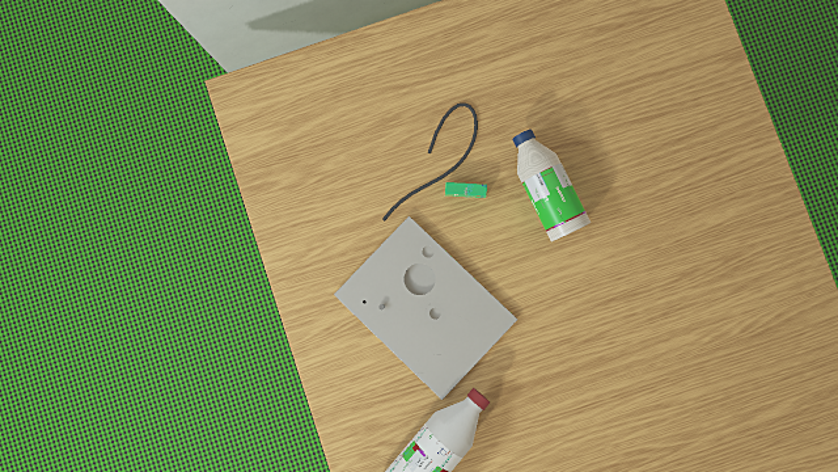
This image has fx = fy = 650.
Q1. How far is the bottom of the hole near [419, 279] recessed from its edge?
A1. 0.3 inches

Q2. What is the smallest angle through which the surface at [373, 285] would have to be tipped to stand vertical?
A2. 90 degrees

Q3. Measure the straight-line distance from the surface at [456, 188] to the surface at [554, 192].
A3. 5.3 inches

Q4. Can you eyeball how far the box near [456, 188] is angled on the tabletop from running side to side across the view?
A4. 4 degrees

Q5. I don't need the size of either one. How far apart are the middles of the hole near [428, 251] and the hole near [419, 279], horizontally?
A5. 1.6 inches

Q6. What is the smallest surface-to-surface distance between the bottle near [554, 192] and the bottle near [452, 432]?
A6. 8.8 inches

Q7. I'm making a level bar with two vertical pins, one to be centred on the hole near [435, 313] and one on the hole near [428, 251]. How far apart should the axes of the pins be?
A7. 3.4 inches

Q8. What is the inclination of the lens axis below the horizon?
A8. 86 degrees

